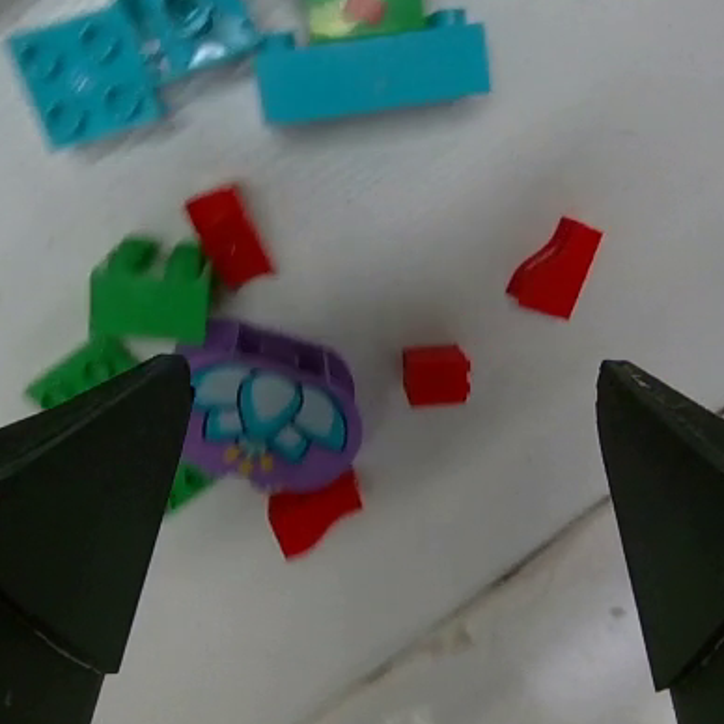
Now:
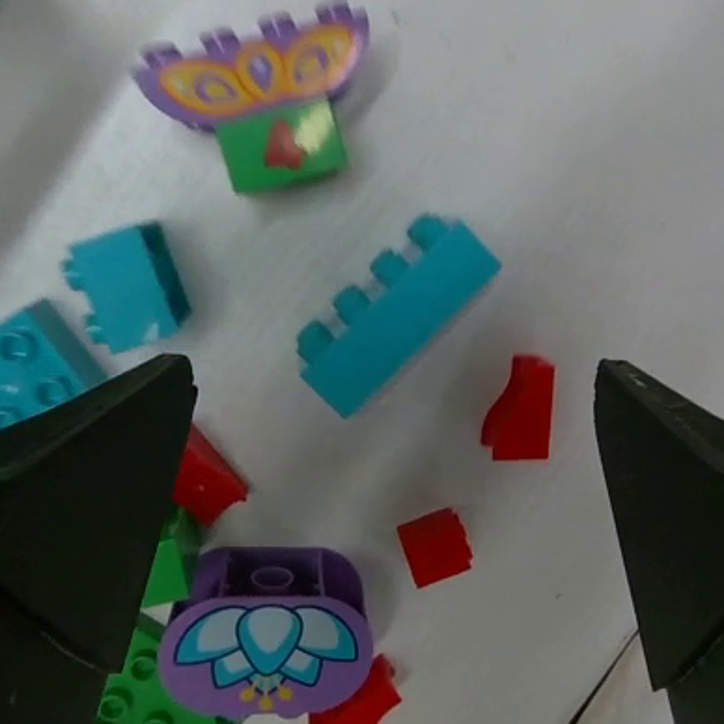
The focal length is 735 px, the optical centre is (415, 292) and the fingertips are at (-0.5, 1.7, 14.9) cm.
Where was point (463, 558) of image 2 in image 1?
[460, 392]
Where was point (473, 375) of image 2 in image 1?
[520, 221]
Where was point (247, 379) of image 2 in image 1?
[295, 167]
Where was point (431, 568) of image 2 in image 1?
[427, 393]
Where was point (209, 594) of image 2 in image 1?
[222, 347]
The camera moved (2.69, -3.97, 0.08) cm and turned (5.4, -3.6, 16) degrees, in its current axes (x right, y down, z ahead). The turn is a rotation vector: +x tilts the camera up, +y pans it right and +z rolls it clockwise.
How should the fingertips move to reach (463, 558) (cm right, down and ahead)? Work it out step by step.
Same point in image 1: (460, 392)
Lens distortion: small
Corrected for the turn = (460, 392) rotated by (-5.4, 3.6, -16) degrees = (543, 440)
Disparity in y = 440 - 558 = -118 px
Pixels from centre = 440 - 292 = 148 px
Depth = (focal length * move down - pixels from centre * move ahead) / disparity = (735 * (-3.97) - 148 * 0.08) / (-118) = (-2917.95 - 11.84) / (-118) = -2929.79 / (-118) = 24.8 cm
Right of the camera = (x - centre x) * depth / focal length = (463 - 415) * 24.8 / 735 = 1.6 cm
Down from the camera = (y - centre y) * depth / focal length = (558 - 292) * 24.8 / 735 = 9.0 cm
Offset = (right, down, depth) - fingertips = (1.6, 9.0, 24.8) - (-0.5, 1.7, 14.9) = (2.1, 7.3, 9.9) cm
Between the fingers? no
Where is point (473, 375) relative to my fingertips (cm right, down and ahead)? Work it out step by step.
Same point in image 1: (520, 221)
Lens distortion: small
Corrected for the turn = (520, 221) rotated by (-5.4, 3.6, -16) degrees = (552, 257)
Disparity in y = 257 - 375 = -118 px
Pixels from centre = 257 - 292 = -35 px
Depth = (focal length * move down - pixels from centre * move ahead) / disparity = (735 * (-3.97) - (-35) * 0.08) / (-118) = (-2917.95 - (-2.8)) / (-118) = -2915.15 / (-118) = 24.7 cm
Right of the camera = (x - centre x) * depth / focal length = (473 - 415) * 24.7 / 735 = 1.9 cm
Down from the camera = (y - centre y) * depth / focal length = (375 - 292) * 24.7 / 735 = 2.8 cm
Offset = (right, down, depth) - fingertips = (1.9, 2.8, 24.7) - (-0.5, 1.7, 14.9) = (2.4, 1.1, 9.8) cm
Between the fingers? no
